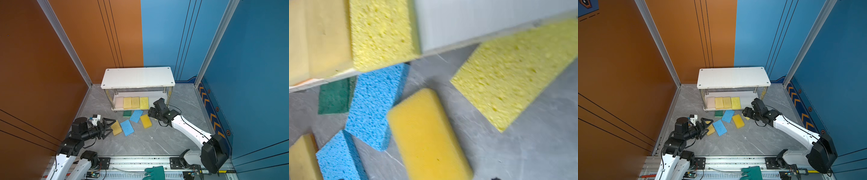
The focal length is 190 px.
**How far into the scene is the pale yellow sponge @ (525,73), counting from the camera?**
Its depth is about 19.4 cm.

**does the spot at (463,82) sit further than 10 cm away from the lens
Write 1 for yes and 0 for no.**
1

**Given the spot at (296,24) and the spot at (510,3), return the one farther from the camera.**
The spot at (296,24) is more distant.

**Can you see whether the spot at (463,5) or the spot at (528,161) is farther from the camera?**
The spot at (528,161), it's more distant.

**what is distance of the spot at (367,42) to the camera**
The camera is 19.3 cm from the spot at (367,42).

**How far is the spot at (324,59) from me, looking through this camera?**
21.1 cm.

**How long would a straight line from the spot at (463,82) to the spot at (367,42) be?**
Approximately 11.4 cm.

